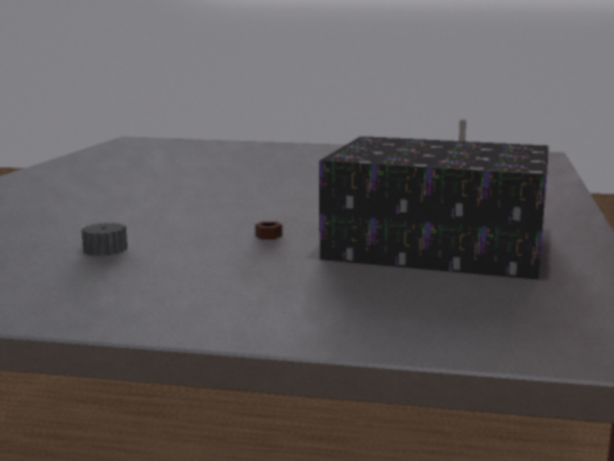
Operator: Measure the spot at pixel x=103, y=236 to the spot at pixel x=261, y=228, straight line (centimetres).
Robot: 16
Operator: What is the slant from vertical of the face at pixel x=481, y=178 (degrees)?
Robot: 0
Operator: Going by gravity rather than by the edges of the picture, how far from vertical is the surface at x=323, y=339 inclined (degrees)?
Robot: 90
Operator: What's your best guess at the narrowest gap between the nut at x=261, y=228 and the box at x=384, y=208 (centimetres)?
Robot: 6
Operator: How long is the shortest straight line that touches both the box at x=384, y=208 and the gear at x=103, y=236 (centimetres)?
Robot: 20
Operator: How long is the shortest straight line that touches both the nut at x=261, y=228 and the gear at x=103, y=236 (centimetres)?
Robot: 13
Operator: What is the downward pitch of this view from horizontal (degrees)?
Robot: 16
